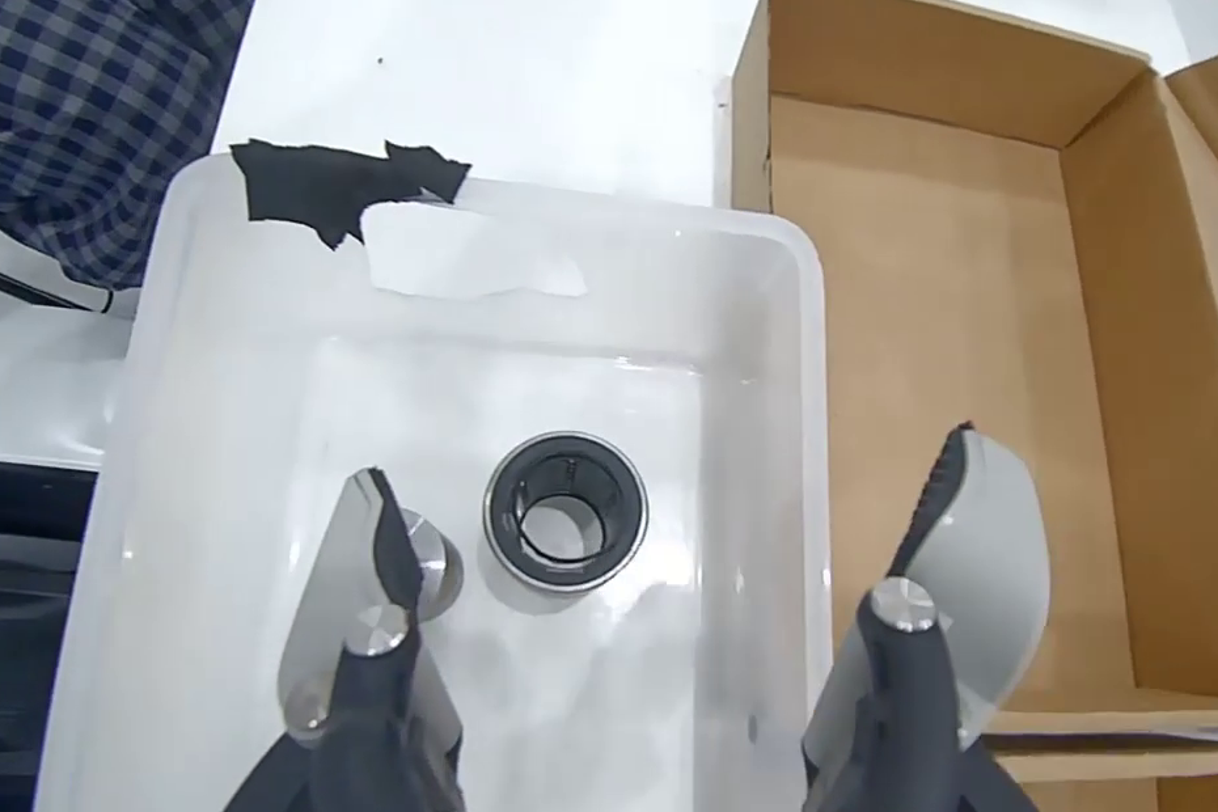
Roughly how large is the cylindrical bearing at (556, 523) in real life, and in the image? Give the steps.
Real span ≈ 5.0 cm
Opposite edges: (520, 578), (609, 445)
Span in pixels = √((609 − 520)² + (578 − 445)²) = 160 px
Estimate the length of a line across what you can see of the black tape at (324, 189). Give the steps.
Real span ≈ 6.4 cm
Opposite edges: (247, 193), (455, 197)
Span in pixels = √((455 − 247)² + (197 − 193)²) = 208 px
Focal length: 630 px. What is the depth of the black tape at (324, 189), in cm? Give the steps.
Distance from the camera = focal length × real span ÷ span in pixels = 630 × 6.4 ÷ 208 = 19.4 cm
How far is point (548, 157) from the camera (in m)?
0.313
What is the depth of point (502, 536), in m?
0.195
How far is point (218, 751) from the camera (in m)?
0.225
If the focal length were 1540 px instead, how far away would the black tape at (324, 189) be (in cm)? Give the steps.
Distance from the camera = focal length × real span ÷ span in pixels = 1540 × 6.4 ÷ 208 = 47.4 cm
